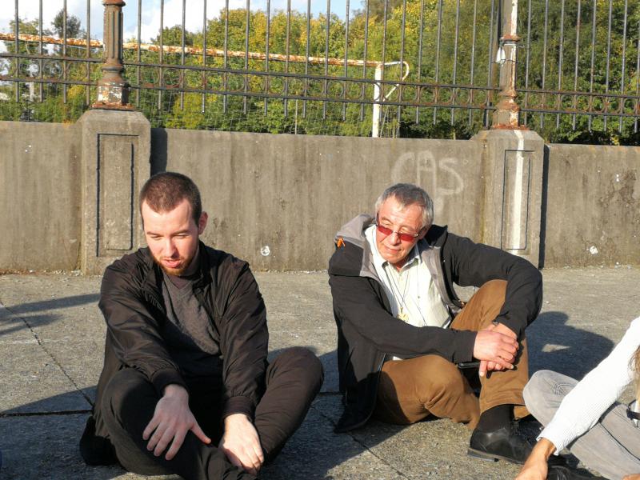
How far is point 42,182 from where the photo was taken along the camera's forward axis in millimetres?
7301

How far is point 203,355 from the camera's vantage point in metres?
3.28

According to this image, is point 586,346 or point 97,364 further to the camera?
point 586,346

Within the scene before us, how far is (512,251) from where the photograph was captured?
845 cm

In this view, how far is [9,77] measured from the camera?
718cm

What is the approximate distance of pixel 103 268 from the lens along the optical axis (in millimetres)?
7254

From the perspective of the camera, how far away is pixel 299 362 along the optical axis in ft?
10.6

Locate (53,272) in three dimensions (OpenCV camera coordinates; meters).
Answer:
(-2.35, 0.29, 7.37)

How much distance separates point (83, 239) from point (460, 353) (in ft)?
15.0

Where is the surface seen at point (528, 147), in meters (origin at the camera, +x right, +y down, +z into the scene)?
(2.09, -0.93, 8.38)

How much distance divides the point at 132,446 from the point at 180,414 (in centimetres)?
23

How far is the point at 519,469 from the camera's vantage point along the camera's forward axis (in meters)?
3.31

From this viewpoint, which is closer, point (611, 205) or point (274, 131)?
point (611, 205)

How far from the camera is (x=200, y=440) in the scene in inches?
112

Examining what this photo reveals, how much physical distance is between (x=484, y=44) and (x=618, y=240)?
4119 mm

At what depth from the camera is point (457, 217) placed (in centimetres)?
841

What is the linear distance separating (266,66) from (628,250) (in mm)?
4355

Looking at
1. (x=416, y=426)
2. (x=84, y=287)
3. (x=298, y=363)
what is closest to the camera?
(x=298, y=363)

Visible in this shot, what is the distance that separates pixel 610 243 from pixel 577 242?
42cm

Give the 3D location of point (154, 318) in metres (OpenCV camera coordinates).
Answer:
(-0.63, 0.30, 3.18)

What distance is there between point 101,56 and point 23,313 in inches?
117

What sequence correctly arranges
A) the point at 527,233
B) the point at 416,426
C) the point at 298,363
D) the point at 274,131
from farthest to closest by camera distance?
the point at 274,131, the point at 527,233, the point at 416,426, the point at 298,363

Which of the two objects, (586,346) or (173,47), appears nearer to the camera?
(586,346)
